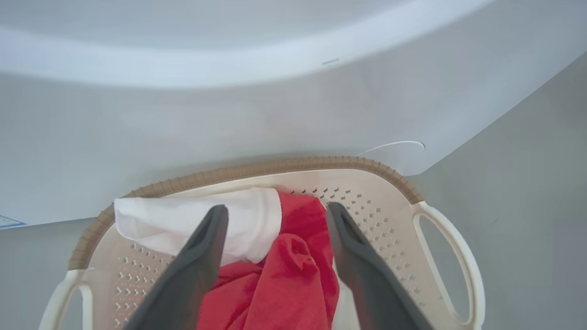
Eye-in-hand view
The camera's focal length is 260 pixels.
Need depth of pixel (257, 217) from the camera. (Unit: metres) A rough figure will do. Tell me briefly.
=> The range from the camera to pixel (257, 217) is 0.22 metres.
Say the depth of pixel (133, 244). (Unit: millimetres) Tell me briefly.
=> Pixel (133, 244) lies at roughly 211 millimetres from the camera.
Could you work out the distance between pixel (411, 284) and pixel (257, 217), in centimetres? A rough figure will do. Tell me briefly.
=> The distance separating pixel (411, 284) and pixel (257, 217) is roughly 17 centimetres.
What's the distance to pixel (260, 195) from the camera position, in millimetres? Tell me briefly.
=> The range from the camera to pixel (260, 195) is 232 millimetres.
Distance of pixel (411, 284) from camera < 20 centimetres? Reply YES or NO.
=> NO
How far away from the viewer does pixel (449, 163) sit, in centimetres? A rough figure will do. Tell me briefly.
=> The depth of pixel (449, 163) is 49 centimetres.
